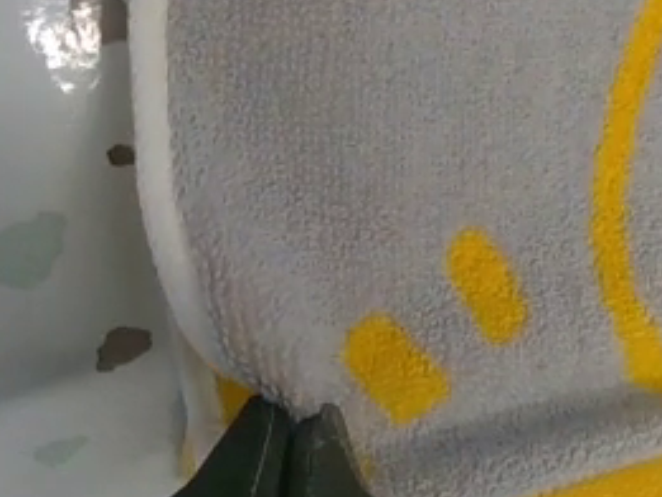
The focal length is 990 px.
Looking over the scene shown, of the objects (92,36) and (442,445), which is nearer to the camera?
(92,36)

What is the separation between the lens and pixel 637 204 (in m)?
0.182

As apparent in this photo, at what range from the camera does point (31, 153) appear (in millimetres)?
144

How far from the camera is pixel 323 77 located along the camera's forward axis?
152 mm

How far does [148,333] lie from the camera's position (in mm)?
166

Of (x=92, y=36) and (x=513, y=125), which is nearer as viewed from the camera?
(x=92, y=36)

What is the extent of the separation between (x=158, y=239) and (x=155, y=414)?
4.1cm

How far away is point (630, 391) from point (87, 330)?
3.91 inches

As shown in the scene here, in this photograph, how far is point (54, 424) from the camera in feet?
0.543

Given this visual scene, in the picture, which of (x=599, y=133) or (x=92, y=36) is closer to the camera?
(x=92, y=36)

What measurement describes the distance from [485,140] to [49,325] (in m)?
0.077

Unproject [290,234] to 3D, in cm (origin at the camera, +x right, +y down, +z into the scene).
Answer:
(-0.6, -0.2, 15.4)

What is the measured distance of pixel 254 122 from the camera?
0.149m

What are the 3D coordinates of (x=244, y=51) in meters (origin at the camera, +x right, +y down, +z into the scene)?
(-0.013, -0.029, 0.145)

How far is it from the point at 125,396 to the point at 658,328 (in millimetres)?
99

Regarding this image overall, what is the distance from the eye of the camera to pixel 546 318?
0.177m

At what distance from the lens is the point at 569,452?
0.562 feet

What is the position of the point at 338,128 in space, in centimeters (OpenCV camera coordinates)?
(0.1, -1.9, 15.5)

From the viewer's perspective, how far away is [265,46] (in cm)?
14.6

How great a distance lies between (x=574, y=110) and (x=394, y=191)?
0.037 metres
